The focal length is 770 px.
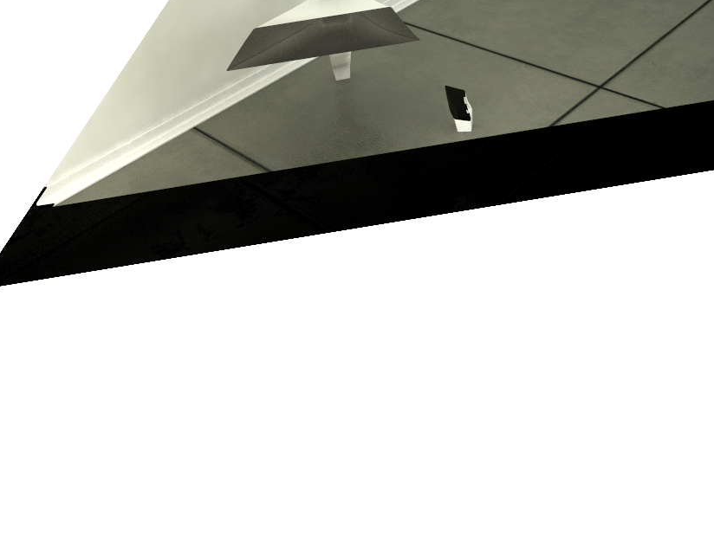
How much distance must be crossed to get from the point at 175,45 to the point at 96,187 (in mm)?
331

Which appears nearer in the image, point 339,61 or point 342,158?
point 342,158

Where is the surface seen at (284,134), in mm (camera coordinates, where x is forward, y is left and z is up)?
(1563, 150, 275)

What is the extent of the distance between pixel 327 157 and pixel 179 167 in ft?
0.99

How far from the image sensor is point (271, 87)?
1710 mm

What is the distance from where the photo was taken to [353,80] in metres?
1.69

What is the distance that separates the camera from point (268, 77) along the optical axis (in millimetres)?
1733

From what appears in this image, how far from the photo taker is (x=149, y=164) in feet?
5.03

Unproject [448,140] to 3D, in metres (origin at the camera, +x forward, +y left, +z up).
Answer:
(1.49, -0.18, 0.25)

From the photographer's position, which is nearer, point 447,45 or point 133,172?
point 133,172

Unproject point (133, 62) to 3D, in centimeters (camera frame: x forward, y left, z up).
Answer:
(147, 44, 41)

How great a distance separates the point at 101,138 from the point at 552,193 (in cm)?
90

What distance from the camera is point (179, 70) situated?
5.12 feet

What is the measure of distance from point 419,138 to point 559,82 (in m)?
0.35

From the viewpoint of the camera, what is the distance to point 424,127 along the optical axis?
1529mm

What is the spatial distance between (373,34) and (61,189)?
2.28 ft

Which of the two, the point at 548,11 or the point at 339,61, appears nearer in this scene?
the point at 339,61

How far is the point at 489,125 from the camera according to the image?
1.51 meters

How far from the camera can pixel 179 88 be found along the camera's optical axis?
5.19 ft

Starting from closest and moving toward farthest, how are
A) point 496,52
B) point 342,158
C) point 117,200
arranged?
point 342,158, point 117,200, point 496,52

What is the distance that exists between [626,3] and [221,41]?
0.99m

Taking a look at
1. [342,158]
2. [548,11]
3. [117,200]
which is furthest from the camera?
[548,11]

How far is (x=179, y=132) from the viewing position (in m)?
1.60
